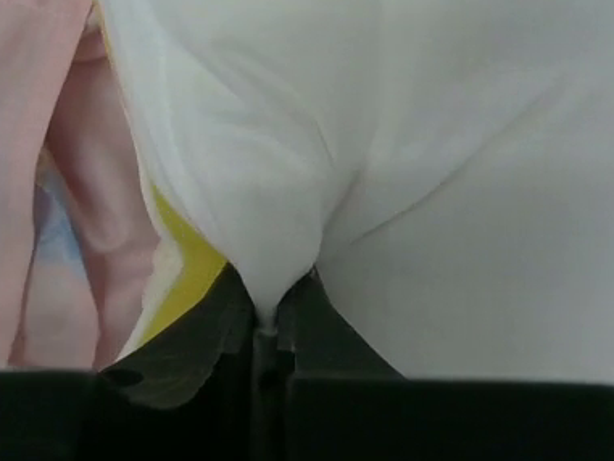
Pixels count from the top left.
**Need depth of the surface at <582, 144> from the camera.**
20.6 cm

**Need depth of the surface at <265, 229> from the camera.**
12.3 cm

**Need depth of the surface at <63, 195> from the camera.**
21.7 cm

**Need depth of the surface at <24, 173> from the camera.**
21.3 cm

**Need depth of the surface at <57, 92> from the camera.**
21.1 cm

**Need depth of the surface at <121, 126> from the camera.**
21.5 cm

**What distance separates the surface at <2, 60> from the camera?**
21.1 cm

